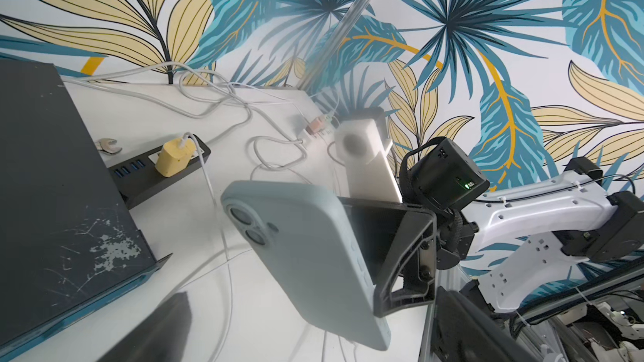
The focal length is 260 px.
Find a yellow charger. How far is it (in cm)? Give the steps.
Pixel: (180, 149)
Edge pixels: (163, 175), (187, 136)
Size in pixels = √((187 - 163)² + (175 - 136)²) = 46 px
True size ≈ 6.3 cm
Distance = focal length · true size / size in pixels = 260 · 6.3 / 46 = 35.6 cm
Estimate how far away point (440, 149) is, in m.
0.278
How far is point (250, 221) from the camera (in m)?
0.145
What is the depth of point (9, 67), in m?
0.298
